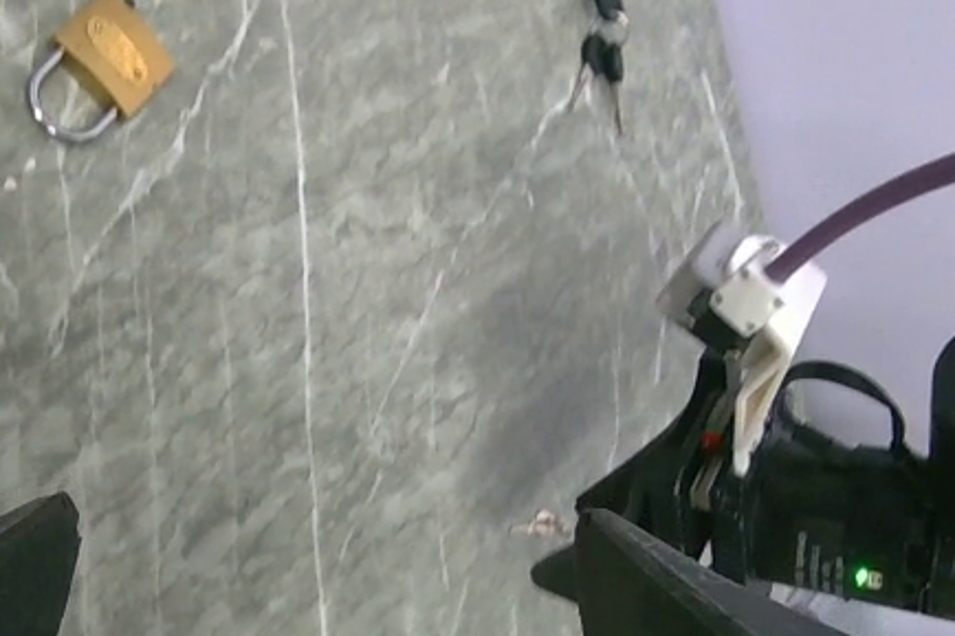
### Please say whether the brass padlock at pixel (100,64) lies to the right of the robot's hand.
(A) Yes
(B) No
B

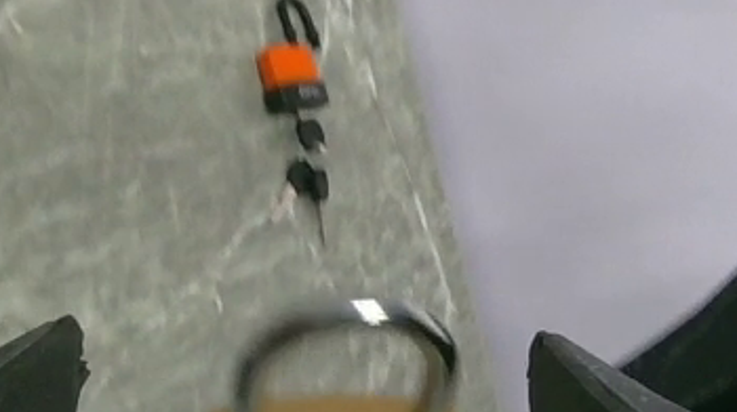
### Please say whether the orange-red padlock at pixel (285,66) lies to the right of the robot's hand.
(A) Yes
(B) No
B

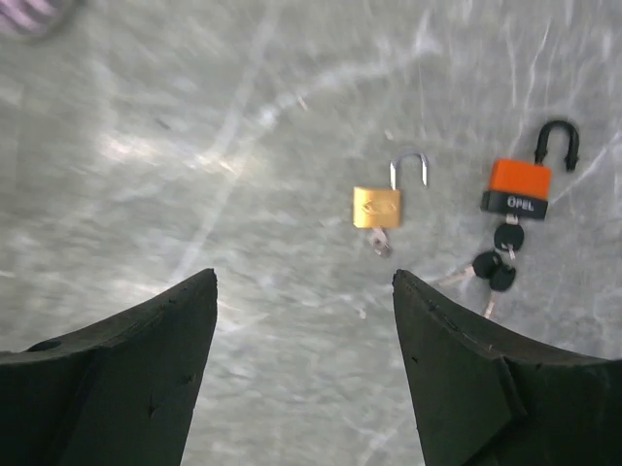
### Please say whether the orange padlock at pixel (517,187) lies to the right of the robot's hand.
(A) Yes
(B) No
A

